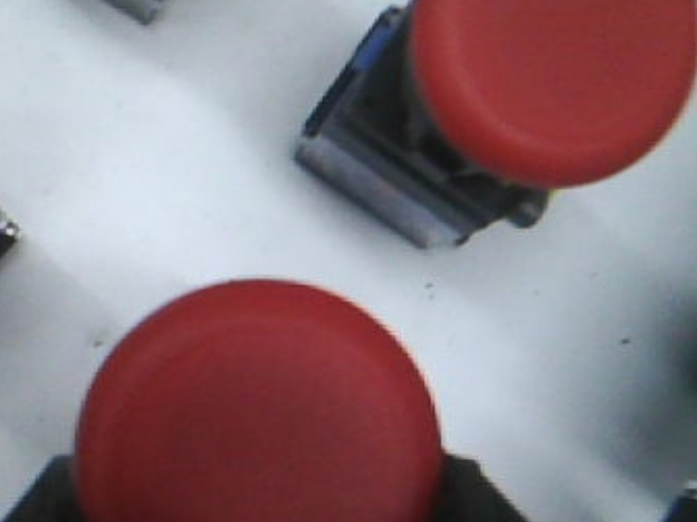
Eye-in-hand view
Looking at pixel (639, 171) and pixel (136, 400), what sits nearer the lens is pixel (136, 400).
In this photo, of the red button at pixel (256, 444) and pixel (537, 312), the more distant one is pixel (537, 312).
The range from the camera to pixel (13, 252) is 188 millimetres.
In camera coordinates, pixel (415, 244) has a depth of 205 millimetres.
